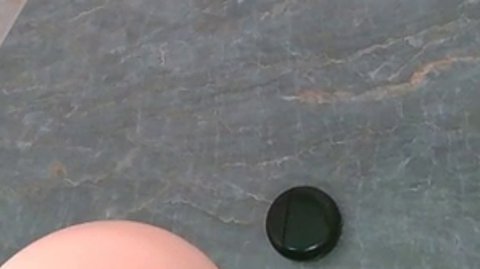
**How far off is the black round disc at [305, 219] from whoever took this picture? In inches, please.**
I'd say 15.8 inches.

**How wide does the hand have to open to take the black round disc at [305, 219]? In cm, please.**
Around 4.8 centimetres across.

